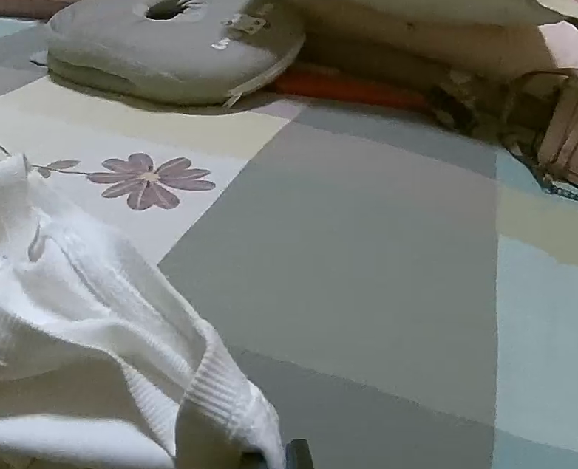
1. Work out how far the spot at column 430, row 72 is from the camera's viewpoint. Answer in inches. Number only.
30.4
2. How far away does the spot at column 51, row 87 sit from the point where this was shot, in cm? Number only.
64.0
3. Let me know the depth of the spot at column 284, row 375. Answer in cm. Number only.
30.7
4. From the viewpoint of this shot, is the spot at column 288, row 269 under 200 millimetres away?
No.
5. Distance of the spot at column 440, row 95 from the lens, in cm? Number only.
68.9
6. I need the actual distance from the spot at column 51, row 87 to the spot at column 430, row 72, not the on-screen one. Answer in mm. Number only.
523
